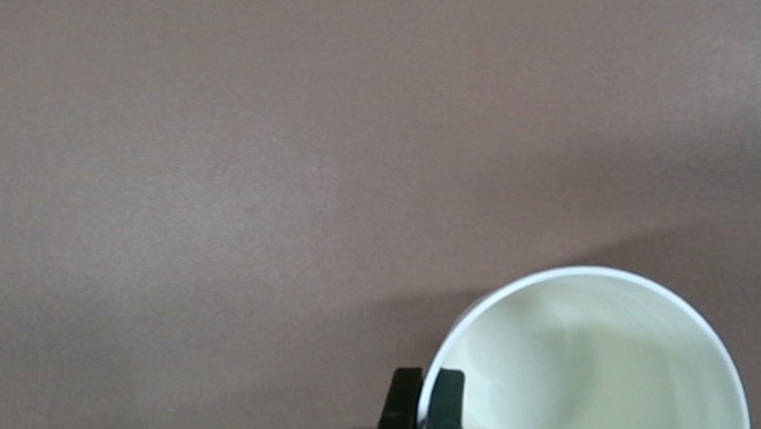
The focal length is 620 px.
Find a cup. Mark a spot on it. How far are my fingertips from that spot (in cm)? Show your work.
Where the fingertips would meet: pixel (426, 428), depth ≈ 16.4 cm
Cup: pixel (590, 362), depth ≈ 21.1 cm
Ahead = object depth - fingertip depth = 21.1 - 16.4 = 4.7 cm
Right of the fingertips ≈ 5.3 cm
Down from the fingertips ≈ -0.5 cm
Distance = sqrt(ahead^2 + right^2 + down^2) = sqrt(4.7^2 + 5.3^2 + (-0.5)^2) = 7.1 cm
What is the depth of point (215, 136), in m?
0.234
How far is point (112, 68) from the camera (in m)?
0.235
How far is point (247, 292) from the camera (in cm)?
23.4
